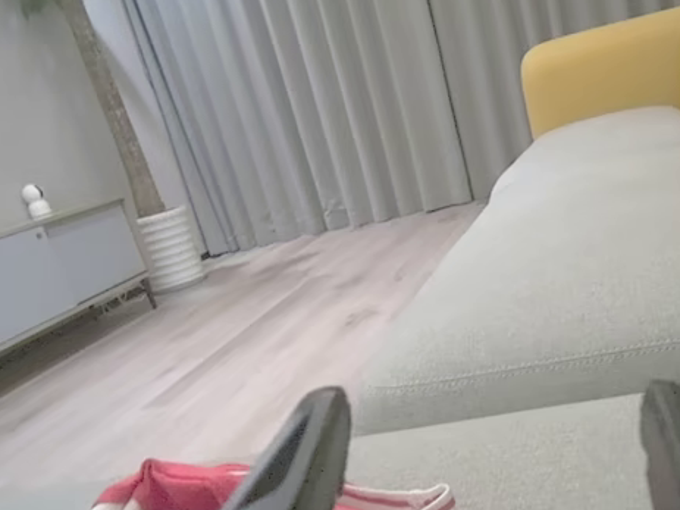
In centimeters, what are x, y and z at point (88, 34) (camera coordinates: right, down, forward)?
(-111.4, -98.7, 371.4)

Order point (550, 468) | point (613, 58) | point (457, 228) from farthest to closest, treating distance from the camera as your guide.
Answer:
point (457, 228)
point (613, 58)
point (550, 468)

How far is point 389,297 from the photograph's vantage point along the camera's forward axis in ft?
7.927

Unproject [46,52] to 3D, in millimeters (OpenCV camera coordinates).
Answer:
(-1310, -907, 3743)

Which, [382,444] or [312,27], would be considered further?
[312,27]

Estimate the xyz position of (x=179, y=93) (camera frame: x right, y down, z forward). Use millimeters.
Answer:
(-862, -884, 4426)

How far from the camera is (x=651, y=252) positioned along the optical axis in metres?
0.778

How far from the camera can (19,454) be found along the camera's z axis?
77.72 inches

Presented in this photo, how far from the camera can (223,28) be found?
423.7 cm

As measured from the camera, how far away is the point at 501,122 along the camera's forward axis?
3.859 m

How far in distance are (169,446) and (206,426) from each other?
91 millimetres

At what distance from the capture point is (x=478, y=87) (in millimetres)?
3855

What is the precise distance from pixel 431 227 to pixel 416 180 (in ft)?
2.037

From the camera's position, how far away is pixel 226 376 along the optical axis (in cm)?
208.7

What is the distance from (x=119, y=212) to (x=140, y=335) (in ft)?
2.105

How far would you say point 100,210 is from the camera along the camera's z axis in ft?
10.698

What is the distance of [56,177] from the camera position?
11.893 feet

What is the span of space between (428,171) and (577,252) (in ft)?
10.614

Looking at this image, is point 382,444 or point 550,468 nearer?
point 550,468

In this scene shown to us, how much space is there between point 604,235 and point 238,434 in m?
1.029

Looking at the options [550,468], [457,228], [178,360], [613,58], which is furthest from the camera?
[457,228]

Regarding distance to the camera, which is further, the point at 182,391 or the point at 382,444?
the point at 182,391

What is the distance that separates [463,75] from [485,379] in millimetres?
3404
